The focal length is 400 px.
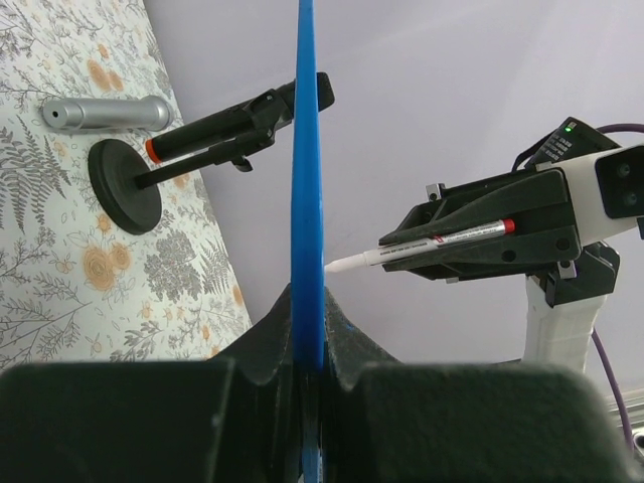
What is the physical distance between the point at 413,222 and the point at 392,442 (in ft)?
0.89

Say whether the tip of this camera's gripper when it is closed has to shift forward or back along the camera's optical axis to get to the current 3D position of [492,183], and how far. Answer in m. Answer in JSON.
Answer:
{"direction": "forward", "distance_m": 0.134}

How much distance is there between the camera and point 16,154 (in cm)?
32.5

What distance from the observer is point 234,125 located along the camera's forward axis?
0.46 m

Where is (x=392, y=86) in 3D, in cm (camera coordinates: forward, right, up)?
(73.8, 14.8, 29.9)

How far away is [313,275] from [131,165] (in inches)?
17.77

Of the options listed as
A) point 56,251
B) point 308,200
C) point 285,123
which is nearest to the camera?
point 308,200

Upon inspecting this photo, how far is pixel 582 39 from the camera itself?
2.297 ft

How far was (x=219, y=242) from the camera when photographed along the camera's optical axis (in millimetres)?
732

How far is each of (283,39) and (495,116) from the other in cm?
42.6

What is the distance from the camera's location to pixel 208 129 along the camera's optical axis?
1.558ft

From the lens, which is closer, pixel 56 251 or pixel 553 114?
pixel 56 251

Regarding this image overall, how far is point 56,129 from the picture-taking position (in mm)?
382

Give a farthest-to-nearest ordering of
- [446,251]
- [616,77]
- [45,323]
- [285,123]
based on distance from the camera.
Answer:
[616,77] → [285,123] → [45,323] → [446,251]

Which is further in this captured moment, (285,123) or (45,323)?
(285,123)

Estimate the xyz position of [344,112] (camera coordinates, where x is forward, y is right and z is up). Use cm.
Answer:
(75.2, 5.8, 25.4)

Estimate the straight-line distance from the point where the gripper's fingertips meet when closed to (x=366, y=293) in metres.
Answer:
0.66

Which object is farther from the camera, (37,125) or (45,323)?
(37,125)

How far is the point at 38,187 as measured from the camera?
1.106ft

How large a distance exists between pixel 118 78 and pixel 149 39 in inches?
8.29

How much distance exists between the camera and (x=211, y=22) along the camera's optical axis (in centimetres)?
75.9

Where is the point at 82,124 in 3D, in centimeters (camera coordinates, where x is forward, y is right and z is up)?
(39.1, -23.3, 12.1)

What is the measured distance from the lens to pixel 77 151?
1.322 ft

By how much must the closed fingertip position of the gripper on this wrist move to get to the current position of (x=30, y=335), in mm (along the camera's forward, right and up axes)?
(137, -207, -48)

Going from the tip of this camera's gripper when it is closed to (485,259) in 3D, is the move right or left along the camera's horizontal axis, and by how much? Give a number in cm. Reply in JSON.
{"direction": "right", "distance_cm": 11.2}

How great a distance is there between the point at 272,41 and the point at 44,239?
0.59m

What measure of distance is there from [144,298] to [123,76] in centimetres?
32.7
